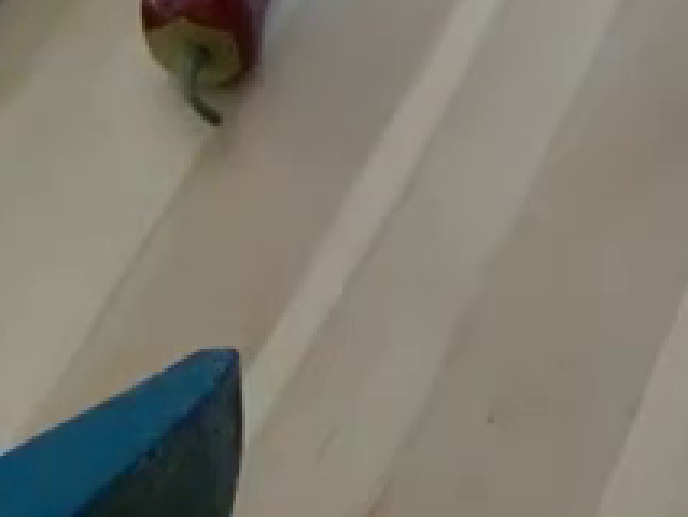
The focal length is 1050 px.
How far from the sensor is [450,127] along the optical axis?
290 mm

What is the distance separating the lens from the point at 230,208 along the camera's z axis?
29.6 cm

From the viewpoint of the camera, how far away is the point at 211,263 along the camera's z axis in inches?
11.39

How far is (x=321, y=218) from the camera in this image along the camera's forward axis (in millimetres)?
287

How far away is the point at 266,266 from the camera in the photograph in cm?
28.5

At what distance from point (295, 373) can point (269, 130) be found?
0.075 meters

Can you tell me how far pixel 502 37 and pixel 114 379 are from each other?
143mm

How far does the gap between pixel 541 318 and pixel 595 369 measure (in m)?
0.019

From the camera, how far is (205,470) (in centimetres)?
9.6

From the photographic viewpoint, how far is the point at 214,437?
98mm

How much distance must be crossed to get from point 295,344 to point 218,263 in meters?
0.034

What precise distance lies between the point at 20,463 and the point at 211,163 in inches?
8.92

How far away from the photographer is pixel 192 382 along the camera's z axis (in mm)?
98

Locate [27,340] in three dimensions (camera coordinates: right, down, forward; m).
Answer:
(-0.084, 0.022, 0.293)

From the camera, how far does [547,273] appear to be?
0.265m

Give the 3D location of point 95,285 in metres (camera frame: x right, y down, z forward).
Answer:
(-0.067, 0.007, 0.295)

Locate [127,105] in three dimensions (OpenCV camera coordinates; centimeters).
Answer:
(-6.4, -4.6, 32.0)

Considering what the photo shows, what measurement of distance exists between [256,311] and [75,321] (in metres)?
0.051
